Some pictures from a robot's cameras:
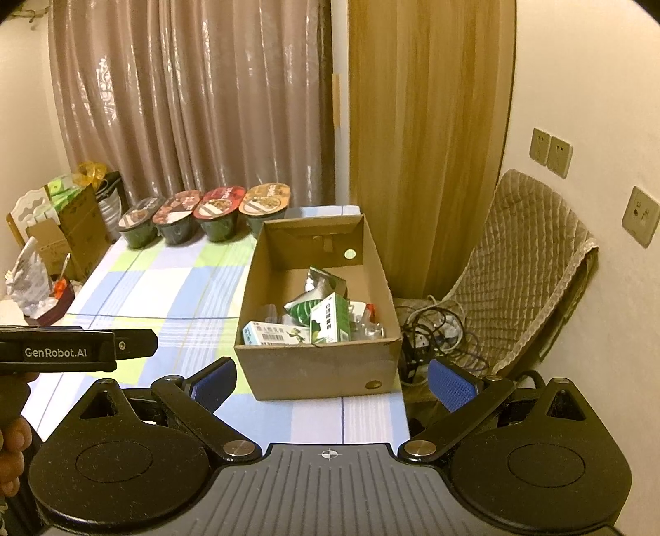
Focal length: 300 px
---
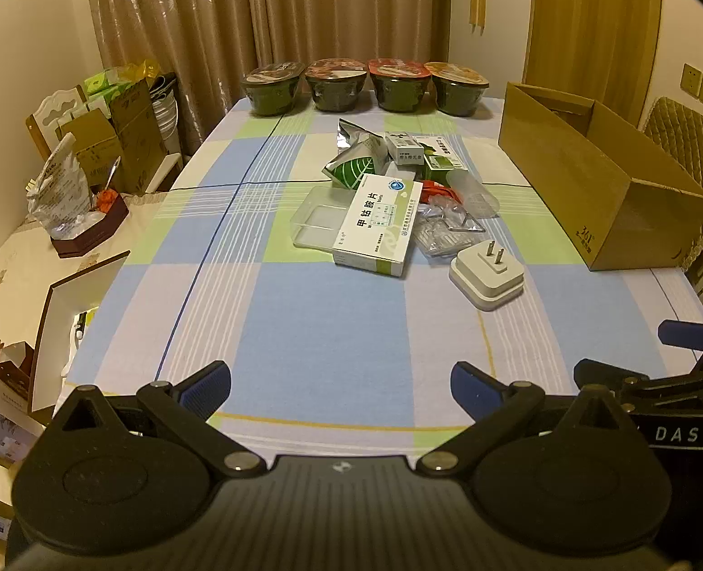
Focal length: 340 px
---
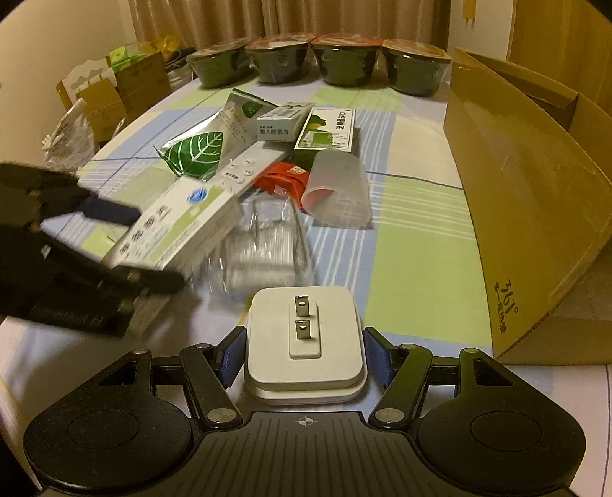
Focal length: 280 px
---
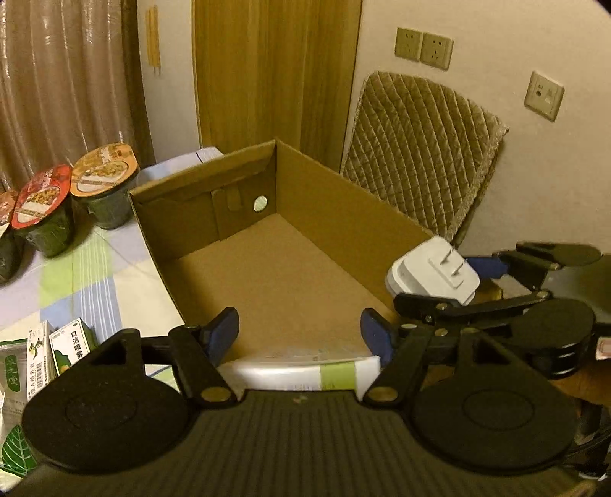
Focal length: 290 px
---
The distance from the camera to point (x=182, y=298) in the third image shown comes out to 0.20 metres.
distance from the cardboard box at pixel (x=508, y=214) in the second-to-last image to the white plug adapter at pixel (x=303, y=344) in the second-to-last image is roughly 0.15 metres
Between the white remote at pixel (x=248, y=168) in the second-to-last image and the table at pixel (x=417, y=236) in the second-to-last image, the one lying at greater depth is the white remote.
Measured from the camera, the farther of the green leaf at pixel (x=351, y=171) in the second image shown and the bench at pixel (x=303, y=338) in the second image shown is the green leaf.
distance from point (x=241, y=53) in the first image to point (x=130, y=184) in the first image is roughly 1.04 metres
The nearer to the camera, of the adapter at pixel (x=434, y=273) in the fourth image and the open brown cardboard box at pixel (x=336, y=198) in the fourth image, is the adapter.
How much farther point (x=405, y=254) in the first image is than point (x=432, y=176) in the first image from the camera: 0.19 metres.
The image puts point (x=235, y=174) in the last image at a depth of 0.36 metres.
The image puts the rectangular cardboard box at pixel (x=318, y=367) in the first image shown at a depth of 0.40 metres.
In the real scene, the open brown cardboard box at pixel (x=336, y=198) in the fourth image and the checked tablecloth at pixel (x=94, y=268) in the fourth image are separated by 0.37 metres, point to point.
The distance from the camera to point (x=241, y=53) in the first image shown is 1.25 metres.
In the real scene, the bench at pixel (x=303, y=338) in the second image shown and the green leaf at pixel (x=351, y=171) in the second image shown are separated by 0.23 metres, point to point.
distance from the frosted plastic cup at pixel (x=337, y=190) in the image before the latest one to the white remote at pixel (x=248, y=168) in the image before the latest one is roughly 0.10 metres
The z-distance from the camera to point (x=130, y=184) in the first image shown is 1.59 metres.
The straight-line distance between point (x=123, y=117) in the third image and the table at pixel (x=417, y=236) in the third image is 1.22 metres.
